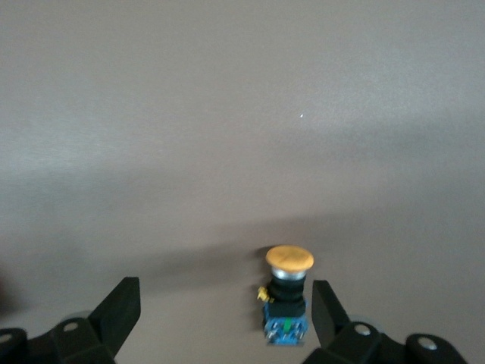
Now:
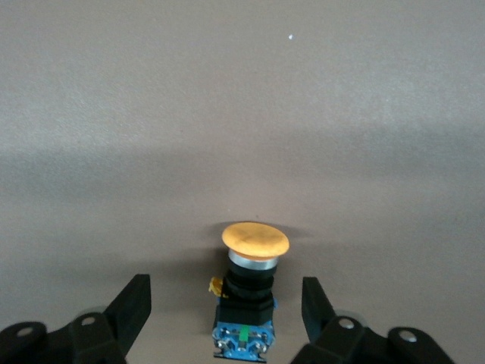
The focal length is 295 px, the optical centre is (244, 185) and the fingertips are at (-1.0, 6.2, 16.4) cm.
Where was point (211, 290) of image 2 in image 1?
[259, 296]
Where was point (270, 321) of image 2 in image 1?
[304, 315]
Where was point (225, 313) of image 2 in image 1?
[272, 312]
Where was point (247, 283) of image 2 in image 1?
[286, 289]
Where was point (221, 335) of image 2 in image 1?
[271, 328]
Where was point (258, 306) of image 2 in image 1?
[295, 305]
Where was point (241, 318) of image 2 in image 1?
[284, 314]
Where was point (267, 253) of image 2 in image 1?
[299, 268]
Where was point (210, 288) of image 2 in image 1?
[259, 295]
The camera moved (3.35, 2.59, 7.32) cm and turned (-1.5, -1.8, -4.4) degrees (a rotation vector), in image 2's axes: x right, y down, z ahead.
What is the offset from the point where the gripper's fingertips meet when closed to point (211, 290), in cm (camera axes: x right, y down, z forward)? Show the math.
Match in image 1: (259, 296)
Lens distortion: small
With the camera's turn undone = (259, 296) rotated by (1.5, 1.8, 4.4) degrees = (260, 289)
Parallax in x = 260 - 211 = 49 px
Pixels from centre = 260 - 244 = 16 px
Depth = (focal length * move right - pixels from centre * move ahead) / parallax = (295 * 3.35 - 16 * 7.32) / 49 = (988.25 - 117.12) / 49 = 871.13 / 49 = 17.8 cm
Right of the camera = (x - centre x) * depth / focal length = (211 - 244) * 17.8 / 295 = -2.0 cm
Down from the camera = (y - centre y) * depth / focal length = (290 - 185) * 17.8 / 295 = 6.3 cm
From the fingertips = (right, down, depth) - fingertips = (-2.0, 6.3, 17.8) - (-1.0, 6.2, 16.4) = (-1.0, 0.1, 1.4) cm
Between the fingers? maybe
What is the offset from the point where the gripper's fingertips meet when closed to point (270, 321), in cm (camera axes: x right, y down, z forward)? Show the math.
Match in image 1: (304, 315)
Lens distortion: small
With the camera's turn undone = (304, 315) rotated by (1.5, 1.8, 4.4) degrees = (303, 311)
Parallax in x = 303 - 270 = 33 px
Pixels from centre = 303 - 244 = 59 px
Depth = (focal length * move right - pixels from centre * move ahead) / parallax = (295 * 3.35 - 59 * 7.32) / 33 = (988.25 - 431.88) / 33 = 556.37 / 33 = 16.9 cm
Right of the camera = (x - centre x) * depth / focal length = (270 - 244) * 16.9 / 295 = 1.5 cm
Down from the camera = (y - centre y) * depth / focal length = (321 - 185) * 16.9 / 295 = 7.8 cm
From the fingertips = (right, down, depth) - fingertips = (1.5, 7.8, 16.9) - (-1.0, 6.2, 16.4) = (2.5, 1.6, 0.5) cm
Between the fingers? maybe
